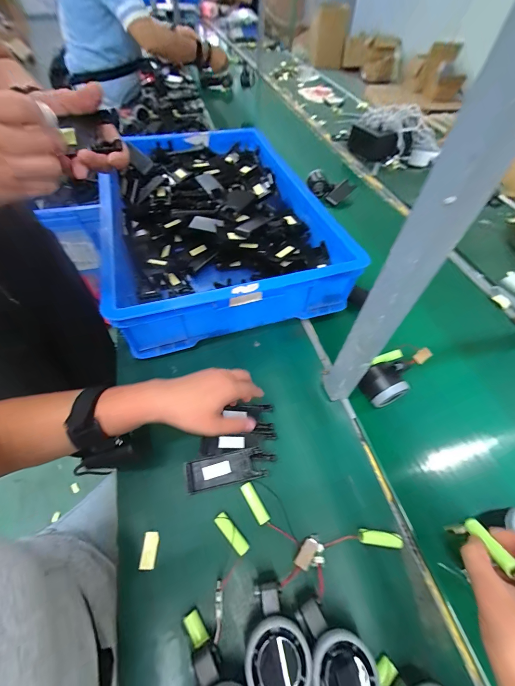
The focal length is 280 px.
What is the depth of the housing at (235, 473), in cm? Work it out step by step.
Endpoints: (186, 478), (275, 459)
True size: about 12.1 cm
Apparent size = sqrt((275 - 186)^2 + (478 - 459)^2) = 91 px
Depth = focal length * true size / apparent size = 280 * 12.1 / 91 = 37.2 cm
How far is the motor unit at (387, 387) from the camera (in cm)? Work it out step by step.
Endpoints: (362, 393), (406, 366)
True size: about 7.8 cm
Apparent size = sqrt((406 - 362)^2 + (393 - 366)^2) = 52 px
Depth = focal length * true size / apparent size = 280 * 7.8 / 52 = 42.0 cm
